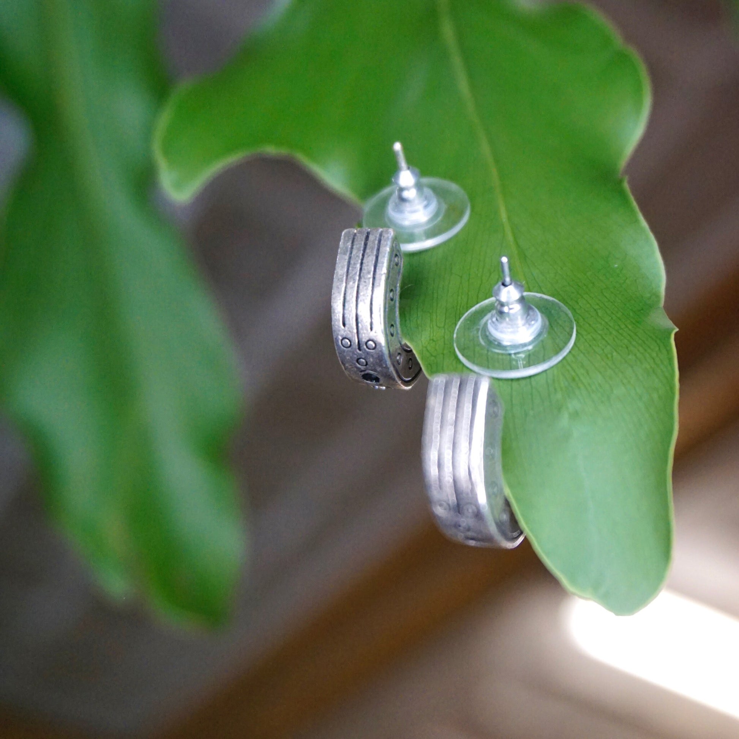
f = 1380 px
> Range to the silver hoop earring at (467,462), in cm?
11.9 cm
> Distance of the clear plastic earring disc at (515,355) from camera < 7 cm? Write 1 for yes and 0 for no.
0
> What is the true 3D distance from the silver hoop earring at (467,462) to the clear plastic earring disc at (515,355), in cm?
1.5 cm
